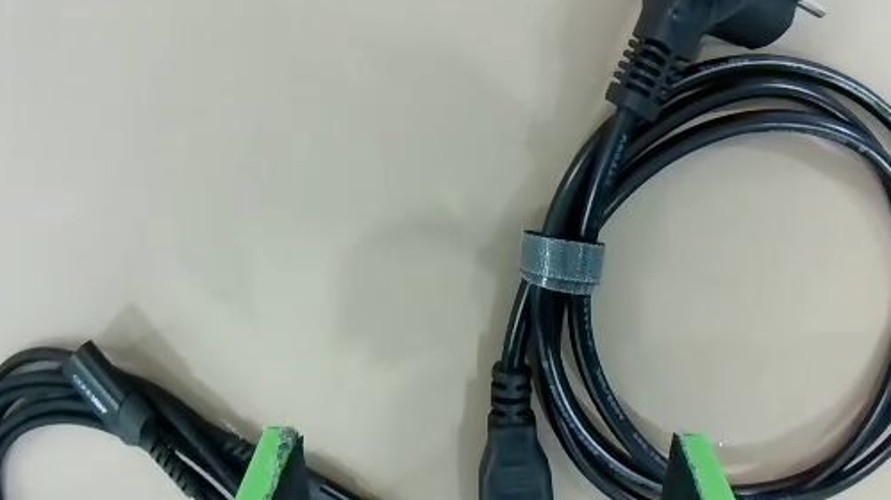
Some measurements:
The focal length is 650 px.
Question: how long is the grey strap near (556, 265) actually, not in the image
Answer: Probably 0.8 in.

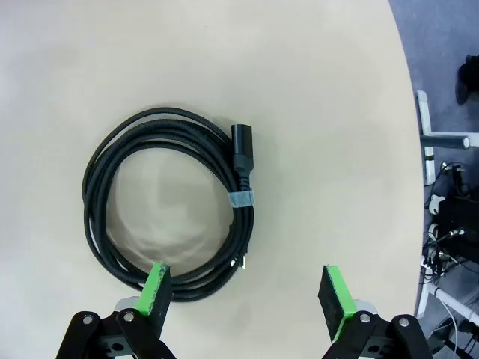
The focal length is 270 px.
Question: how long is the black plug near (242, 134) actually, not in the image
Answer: Probably 1.8 in.

